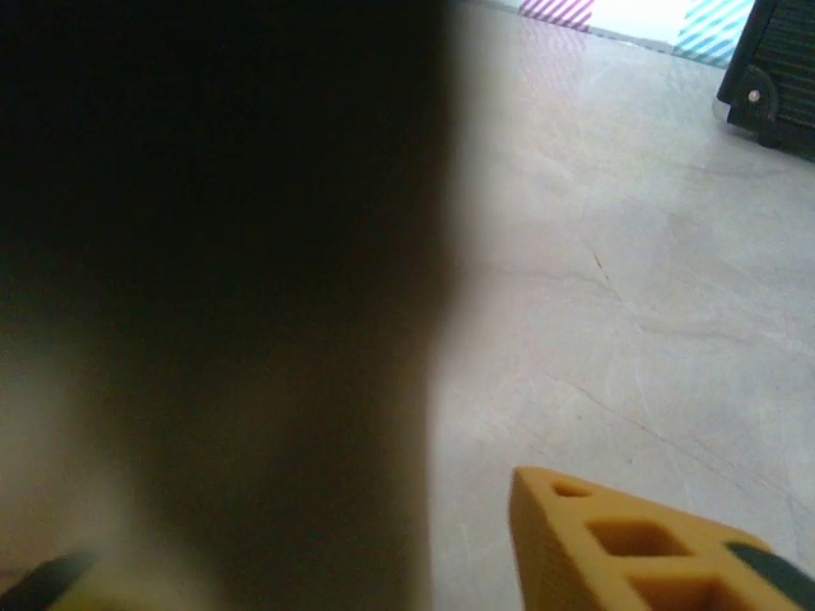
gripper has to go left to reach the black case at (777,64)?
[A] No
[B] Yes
[A] No
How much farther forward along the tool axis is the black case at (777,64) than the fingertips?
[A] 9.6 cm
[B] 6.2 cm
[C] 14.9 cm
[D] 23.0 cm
[D] 23.0 cm
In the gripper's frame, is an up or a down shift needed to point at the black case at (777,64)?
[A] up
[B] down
[A] up
